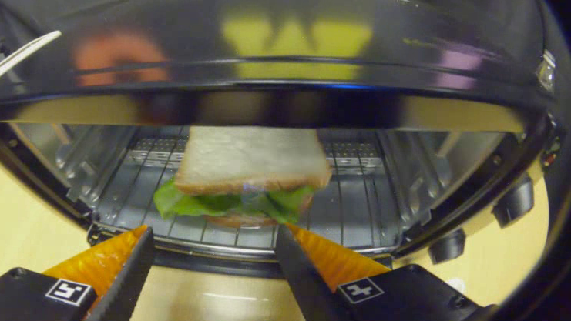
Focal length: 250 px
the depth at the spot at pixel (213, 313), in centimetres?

17.7 cm

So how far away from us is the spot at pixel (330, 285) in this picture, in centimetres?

8.8 cm

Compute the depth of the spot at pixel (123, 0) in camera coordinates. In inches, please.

11.8 in

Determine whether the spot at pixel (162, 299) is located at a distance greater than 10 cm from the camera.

Yes

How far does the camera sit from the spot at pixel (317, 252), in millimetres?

117 mm

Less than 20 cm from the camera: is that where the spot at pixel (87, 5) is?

No

